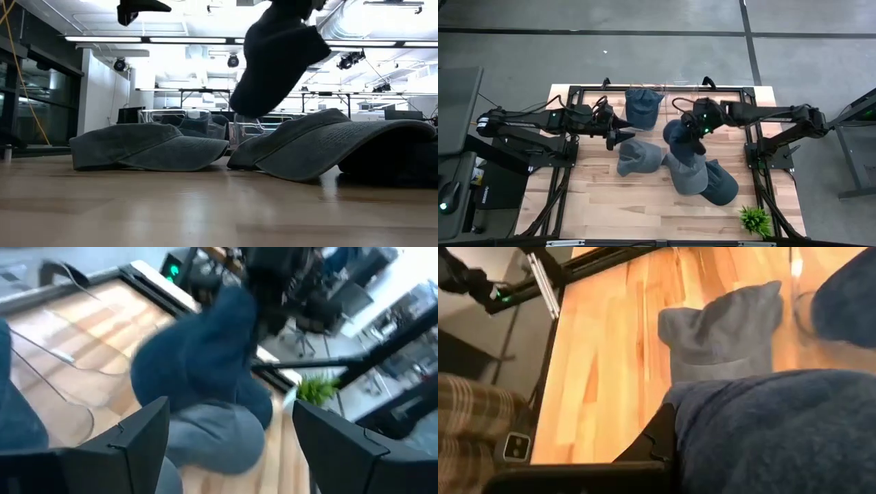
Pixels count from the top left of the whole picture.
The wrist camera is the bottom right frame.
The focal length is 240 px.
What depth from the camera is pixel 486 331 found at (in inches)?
95.61

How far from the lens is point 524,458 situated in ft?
1.372

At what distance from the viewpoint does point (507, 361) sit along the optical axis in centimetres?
205.4

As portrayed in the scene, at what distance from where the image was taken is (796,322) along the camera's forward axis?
0.353 m

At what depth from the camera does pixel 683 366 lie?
0.342 metres

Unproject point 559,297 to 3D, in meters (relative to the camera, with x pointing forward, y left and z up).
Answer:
(0.632, 0.261, 0.195)

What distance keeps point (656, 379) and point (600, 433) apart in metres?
0.131

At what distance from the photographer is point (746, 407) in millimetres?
69

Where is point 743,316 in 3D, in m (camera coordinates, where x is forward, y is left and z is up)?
(0.313, -0.114, 0.071)

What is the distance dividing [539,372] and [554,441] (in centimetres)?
17.8

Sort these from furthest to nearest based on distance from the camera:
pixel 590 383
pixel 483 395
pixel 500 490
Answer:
pixel 483 395, pixel 590 383, pixel 500 490

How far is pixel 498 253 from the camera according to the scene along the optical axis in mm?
2816

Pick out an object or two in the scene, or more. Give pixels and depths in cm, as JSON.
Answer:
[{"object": "cloth", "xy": [784, 431], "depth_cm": 5.7}]

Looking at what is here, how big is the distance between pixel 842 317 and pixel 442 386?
3.421 feet

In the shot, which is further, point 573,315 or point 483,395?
point 483,395

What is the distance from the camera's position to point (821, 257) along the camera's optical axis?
38.5 centimetres

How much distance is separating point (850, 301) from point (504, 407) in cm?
109.8

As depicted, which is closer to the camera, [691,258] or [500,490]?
[500,490]
